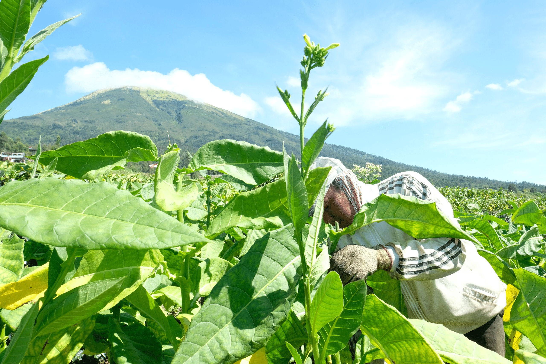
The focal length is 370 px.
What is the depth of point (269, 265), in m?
0.562
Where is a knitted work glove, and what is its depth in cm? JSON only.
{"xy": [359, 262], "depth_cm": 96.0}
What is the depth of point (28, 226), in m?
0.433
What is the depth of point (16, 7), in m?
0.510
